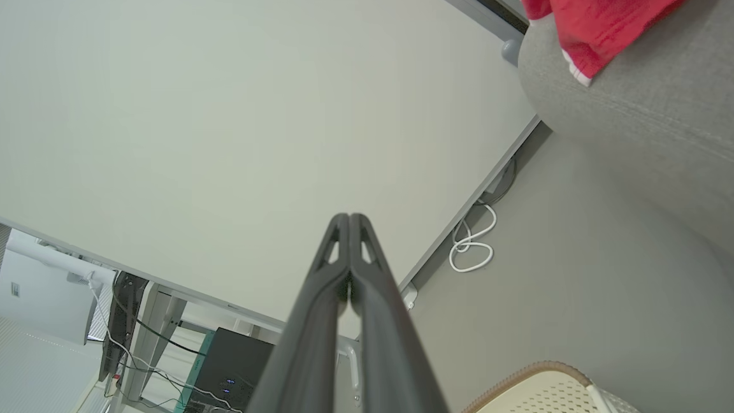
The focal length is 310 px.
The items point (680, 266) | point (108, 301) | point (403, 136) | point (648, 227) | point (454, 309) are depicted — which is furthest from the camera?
point (108, 301)

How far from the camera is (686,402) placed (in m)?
0.369

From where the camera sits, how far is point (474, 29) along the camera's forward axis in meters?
0.630

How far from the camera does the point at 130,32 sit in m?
0.569

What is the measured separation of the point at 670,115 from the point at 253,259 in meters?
0.869

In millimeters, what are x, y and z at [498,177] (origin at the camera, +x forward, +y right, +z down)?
(837, 346, -77)

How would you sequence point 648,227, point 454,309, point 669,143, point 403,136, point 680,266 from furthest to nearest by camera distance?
point 454,309 → point 403,136 → point 648,227 → point 680,266 → point 669,143

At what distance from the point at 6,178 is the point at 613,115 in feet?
3.851

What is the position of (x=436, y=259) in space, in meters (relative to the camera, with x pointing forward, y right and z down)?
(0.979, 0.215, 0.166)

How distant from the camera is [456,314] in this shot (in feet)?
2.627

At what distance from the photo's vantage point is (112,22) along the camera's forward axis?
0.557 metres

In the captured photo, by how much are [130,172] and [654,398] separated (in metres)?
1.049

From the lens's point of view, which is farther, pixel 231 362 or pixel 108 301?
pixel 231 362

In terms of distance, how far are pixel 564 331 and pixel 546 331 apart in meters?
0.033

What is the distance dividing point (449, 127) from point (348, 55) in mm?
278

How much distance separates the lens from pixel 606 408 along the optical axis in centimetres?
31.4

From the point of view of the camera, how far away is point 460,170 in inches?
30.85

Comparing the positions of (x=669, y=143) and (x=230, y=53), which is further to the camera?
(x=230, y=53)

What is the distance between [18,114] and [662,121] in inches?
41.82

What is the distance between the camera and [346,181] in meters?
0.771

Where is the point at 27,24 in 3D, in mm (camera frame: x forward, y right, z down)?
(537, -664, -358)

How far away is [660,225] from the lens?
18.93 inches

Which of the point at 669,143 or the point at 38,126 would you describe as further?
the point at 38,126
